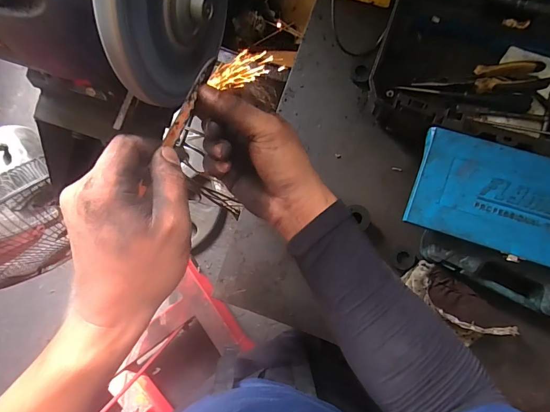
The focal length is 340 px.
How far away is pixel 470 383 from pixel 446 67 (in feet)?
1.70

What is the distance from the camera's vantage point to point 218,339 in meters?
1.20

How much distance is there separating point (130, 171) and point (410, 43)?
0.55 metres

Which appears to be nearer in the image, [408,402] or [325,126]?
[408,402]

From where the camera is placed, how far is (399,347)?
11.69 inches

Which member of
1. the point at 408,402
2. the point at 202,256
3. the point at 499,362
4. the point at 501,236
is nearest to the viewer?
the point at 408,402

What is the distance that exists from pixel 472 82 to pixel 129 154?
55.0cm

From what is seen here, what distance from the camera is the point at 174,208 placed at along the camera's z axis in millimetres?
249

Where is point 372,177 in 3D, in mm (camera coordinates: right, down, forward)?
(175, -49, 614)

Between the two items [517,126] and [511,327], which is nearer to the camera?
[511,327]

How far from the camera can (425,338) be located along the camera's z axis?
29.8 cm

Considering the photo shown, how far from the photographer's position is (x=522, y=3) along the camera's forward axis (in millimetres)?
533

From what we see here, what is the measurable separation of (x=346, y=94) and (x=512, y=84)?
26.4 centimetres

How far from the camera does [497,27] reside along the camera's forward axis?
21.92 inches

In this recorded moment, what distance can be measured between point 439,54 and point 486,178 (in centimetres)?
24.2

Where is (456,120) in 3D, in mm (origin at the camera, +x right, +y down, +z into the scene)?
(273, -128, 520)

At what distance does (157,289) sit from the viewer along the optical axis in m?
0.25

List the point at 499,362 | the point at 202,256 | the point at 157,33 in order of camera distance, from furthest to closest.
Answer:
the point at 202,256 → the point at 499,362 → the point at 157,33

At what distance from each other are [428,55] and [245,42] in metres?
0.69

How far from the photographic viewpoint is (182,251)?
25.4 centimetres

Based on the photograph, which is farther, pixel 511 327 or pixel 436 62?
pixel 436 62

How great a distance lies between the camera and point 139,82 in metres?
0.23

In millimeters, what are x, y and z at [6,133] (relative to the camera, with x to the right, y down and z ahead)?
(-537, -144, 712)
